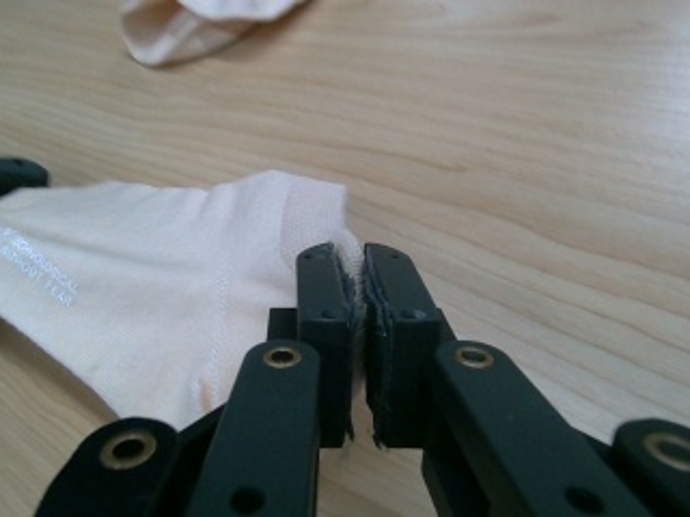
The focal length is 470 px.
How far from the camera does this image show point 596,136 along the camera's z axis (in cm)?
16.8

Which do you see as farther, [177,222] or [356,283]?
[177,222]

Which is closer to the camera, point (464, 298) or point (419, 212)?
point (464, 298)

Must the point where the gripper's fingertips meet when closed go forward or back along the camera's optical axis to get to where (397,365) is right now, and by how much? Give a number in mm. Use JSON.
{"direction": "back", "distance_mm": 36}

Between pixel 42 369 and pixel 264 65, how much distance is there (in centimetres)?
17.0

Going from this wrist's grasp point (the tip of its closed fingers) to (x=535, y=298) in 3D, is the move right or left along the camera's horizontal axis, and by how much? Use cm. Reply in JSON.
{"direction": "right", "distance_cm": 5.5}

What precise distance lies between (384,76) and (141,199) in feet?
0.385

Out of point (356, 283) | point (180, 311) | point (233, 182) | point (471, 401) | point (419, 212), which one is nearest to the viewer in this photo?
point (471, 401)

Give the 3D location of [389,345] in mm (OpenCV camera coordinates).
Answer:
(7, 14, 77)

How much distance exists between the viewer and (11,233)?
160 mm

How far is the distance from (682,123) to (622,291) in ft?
0.232

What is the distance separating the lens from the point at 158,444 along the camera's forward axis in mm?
54

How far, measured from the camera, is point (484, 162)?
172 mm

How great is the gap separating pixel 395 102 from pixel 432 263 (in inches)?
3.22

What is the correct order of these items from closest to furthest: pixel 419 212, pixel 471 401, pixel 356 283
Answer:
pixel 471 401 → pixel 356 283 → pixel 419 212

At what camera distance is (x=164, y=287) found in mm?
144

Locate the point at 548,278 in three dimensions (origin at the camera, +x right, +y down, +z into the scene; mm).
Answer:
(60, 6, 143)

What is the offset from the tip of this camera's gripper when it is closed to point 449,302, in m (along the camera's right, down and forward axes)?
(0.031, 0.007, 0.032)

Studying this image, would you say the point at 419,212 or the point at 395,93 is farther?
the point at 395,93

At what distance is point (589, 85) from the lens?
183mm

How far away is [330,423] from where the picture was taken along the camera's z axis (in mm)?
78

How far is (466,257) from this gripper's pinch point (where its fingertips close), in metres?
0.055

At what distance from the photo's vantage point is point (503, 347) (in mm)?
134

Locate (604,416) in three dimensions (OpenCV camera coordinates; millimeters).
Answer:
(64, 39, 120)

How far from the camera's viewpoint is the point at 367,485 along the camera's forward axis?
12.1 cm

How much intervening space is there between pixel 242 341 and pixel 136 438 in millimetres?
69
